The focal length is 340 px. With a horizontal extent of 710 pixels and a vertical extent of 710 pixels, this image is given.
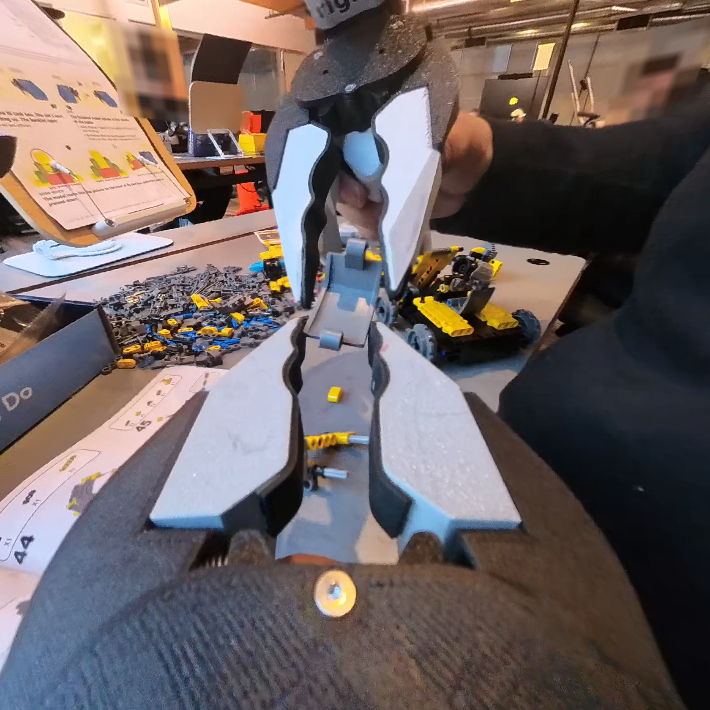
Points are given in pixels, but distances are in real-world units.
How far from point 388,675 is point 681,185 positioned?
0.21 metres

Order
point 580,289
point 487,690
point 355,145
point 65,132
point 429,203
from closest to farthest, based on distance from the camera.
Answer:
point 487,690, point 429,203, point 355,145, point 65,132, point 580,289

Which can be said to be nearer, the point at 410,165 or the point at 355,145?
the point at 410,165

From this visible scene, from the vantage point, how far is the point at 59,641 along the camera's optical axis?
0.05 metres

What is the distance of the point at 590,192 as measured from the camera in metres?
0.29

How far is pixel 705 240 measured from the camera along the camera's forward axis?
0.435 ft

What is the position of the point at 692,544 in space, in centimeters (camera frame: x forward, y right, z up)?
(11.5, 10.7, -6.1)

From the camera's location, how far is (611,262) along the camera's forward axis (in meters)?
0.94

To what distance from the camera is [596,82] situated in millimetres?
5147

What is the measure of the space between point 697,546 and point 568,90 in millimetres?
6757

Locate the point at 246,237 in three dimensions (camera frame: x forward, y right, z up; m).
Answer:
(0.690, -0.226, 0.241)

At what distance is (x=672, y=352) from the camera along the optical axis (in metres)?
0.14

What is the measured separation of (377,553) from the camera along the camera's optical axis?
180 millimetres

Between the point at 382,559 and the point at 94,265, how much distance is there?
1.988 feet

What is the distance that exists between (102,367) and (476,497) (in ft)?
1.13

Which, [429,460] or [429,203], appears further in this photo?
[429,203]

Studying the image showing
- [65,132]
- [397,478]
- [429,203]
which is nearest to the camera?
[397,478]

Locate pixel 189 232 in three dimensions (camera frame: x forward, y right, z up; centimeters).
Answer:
(71.8, -36.0, 26.4)

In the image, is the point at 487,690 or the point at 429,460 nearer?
the point at 487,690

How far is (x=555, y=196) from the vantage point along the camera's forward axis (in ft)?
0.96

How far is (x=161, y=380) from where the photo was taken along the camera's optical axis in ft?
0.95

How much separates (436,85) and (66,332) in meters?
0.30

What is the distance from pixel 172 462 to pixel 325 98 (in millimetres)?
185
